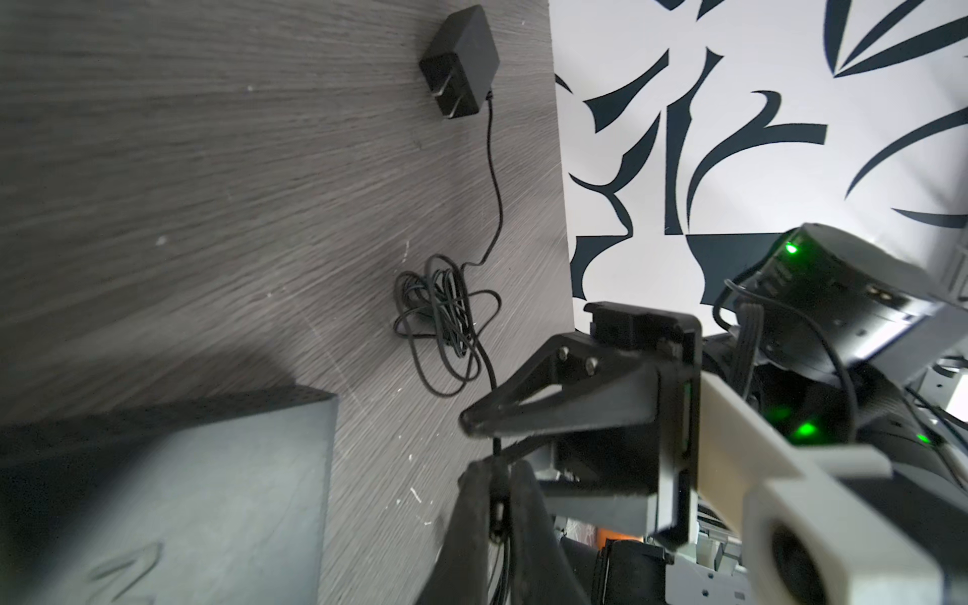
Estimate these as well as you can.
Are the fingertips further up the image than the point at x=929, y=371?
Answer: no
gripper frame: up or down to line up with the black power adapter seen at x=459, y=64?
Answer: up
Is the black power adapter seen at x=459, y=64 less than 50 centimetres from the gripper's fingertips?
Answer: yes
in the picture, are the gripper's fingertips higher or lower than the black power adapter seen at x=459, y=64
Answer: lower
